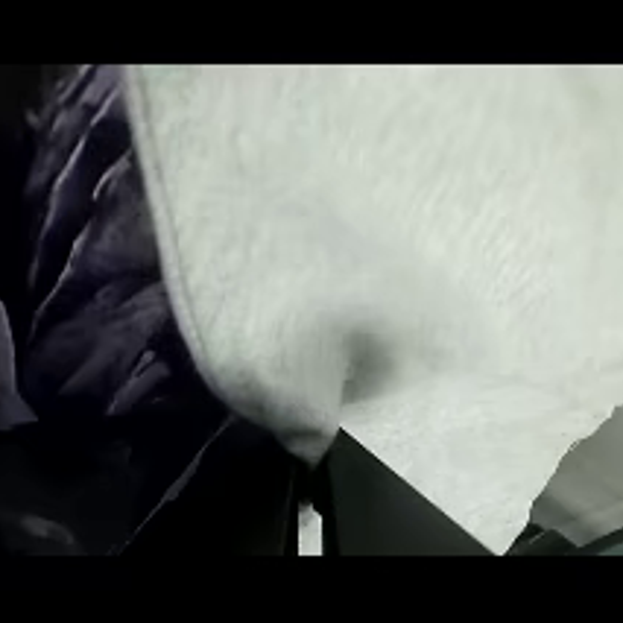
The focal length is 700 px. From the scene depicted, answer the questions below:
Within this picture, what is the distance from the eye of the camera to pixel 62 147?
12.8 cm

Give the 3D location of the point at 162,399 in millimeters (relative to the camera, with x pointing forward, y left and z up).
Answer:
(167, 36, -21)

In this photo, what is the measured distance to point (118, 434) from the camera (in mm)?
166

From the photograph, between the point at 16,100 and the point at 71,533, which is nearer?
the point at 16,100

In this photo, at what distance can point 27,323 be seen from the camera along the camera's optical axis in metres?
0.142

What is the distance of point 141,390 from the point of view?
6.43 inches

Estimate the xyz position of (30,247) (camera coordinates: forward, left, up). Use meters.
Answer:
(0.135, 0.054, 0.012)

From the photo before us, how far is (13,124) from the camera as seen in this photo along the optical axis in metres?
0.123

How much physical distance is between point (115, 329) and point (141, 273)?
14mm

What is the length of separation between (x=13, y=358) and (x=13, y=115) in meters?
0.050

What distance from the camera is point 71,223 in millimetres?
136

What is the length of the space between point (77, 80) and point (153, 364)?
0.065 metres

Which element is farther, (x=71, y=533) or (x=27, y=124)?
(x=71, y=533)

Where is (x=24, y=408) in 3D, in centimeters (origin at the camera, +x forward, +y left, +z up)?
(15.0, 6.2, -2.1)

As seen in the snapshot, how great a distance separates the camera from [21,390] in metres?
0.148

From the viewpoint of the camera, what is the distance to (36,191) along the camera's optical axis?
13.0cm

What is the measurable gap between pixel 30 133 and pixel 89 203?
0.056 ft

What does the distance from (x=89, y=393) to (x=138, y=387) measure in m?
0.011

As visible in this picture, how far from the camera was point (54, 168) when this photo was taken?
0.129 meters
